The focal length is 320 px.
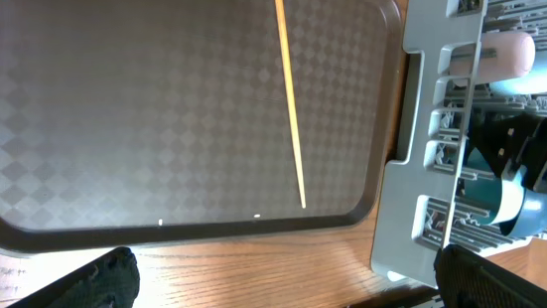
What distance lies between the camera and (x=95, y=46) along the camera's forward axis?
0.831 feet

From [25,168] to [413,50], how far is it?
1.411 feet

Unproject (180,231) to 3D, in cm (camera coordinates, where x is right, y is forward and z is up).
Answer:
(-8.8, 31.0, -7.4)

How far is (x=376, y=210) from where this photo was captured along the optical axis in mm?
449

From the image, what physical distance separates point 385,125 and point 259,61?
0.661ft

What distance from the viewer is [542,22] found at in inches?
21.84

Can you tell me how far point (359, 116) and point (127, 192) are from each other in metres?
0.279

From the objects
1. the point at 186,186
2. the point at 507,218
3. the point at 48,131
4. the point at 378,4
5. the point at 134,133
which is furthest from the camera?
the point at 507,218

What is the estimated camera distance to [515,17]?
52.7cm

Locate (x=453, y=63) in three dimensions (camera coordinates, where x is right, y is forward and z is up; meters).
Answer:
(0.218, 0.381, 0.110)

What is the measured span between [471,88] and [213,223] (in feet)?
1.053

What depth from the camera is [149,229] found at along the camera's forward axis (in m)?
0.297

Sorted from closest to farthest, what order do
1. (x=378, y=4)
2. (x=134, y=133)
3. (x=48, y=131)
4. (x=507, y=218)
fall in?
(x=48, y=131)
(x=134, y=133)
(x=378, y=4)
(x=507, y=218)

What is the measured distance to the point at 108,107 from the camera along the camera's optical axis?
0.265 metres

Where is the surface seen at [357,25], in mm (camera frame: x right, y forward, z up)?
(103, 385, 156)

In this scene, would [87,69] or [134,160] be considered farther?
[134,160]

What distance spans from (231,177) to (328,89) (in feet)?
0.499

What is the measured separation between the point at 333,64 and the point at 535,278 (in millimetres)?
807

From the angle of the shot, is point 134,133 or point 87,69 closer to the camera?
point 87,69

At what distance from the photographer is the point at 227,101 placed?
316mm

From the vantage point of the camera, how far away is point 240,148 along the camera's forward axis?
331 mm

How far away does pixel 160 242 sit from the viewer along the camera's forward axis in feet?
0.977

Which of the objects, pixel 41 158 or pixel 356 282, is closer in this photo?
pixel 41 158
